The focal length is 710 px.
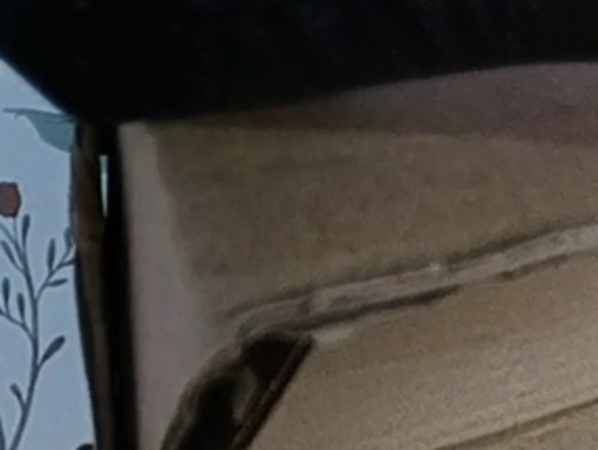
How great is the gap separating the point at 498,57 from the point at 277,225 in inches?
0.77

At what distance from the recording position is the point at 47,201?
6.23 inches

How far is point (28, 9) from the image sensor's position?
40mm

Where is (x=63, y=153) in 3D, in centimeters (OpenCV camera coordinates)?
(-5.7, -1.7, 16.5)

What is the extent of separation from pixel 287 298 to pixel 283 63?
0.052ft

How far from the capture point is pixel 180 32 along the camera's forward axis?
4.3 cm

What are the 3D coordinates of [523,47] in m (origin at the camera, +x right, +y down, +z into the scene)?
(0.015, -0.011, 0.044)

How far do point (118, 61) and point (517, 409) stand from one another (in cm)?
14.3

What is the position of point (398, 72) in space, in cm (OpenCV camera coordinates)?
(0.7, -1.0, 4.6)

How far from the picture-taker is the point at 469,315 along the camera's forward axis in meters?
0.170

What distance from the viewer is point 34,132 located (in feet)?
0.542

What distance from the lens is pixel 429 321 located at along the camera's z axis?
168 millimetres

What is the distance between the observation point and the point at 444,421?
157 mm

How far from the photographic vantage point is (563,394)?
0.538 feet

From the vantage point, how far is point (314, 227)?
52 millimetres

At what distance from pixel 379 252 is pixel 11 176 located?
0.131m
